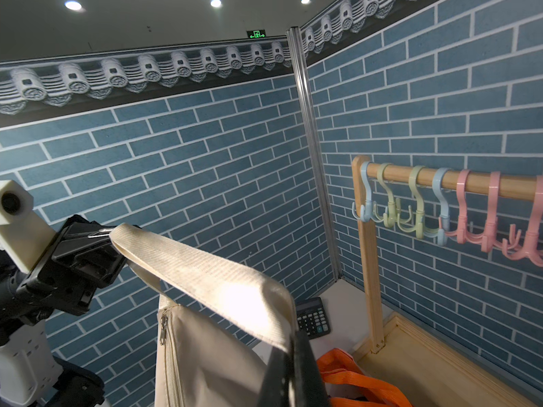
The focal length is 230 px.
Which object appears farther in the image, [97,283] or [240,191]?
[240,191]

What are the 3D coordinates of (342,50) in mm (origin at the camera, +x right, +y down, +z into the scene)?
(204, -404, 648)

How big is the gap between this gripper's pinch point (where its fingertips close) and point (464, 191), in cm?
36.3

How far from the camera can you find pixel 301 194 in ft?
2.966

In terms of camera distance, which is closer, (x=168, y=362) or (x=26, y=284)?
(x=168, y=362)

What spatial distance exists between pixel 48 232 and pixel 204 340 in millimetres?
236

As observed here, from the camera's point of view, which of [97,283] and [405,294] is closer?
[97,283]

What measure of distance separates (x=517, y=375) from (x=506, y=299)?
22.4cm

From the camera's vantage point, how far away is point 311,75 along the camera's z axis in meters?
0.786

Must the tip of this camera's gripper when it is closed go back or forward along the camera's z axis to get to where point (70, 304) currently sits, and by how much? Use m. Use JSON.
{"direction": "forward", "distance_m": 0.203}

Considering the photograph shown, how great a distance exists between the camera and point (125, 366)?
0.703 metres

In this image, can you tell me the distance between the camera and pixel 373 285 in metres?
0.609

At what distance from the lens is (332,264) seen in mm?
1046

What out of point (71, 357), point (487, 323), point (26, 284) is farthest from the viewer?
point (71, 357)

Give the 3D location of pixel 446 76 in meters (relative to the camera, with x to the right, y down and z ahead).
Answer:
(0.364, -0.247, 0.459)

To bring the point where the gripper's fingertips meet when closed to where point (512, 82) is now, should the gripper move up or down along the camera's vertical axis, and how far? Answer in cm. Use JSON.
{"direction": "up", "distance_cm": 25.3}

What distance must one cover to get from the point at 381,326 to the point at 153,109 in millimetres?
866

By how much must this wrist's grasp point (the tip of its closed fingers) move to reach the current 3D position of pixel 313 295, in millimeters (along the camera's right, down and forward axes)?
(181, 332, 904)

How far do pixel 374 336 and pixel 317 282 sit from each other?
382 mm

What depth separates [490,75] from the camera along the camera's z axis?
0.400 metres

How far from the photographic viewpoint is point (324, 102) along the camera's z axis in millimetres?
780

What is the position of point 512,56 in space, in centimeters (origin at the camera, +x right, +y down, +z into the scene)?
(41.1, -23.5, 37.0)

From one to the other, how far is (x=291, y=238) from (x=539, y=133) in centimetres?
71.3

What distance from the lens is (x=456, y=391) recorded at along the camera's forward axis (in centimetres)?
53.9

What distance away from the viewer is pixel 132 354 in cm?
70.7

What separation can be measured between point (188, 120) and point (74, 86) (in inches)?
9.45

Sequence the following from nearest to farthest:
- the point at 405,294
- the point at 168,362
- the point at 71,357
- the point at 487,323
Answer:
the point at 168,362 < the point at 487,323 < the point at 71,357 < the point at 405,294
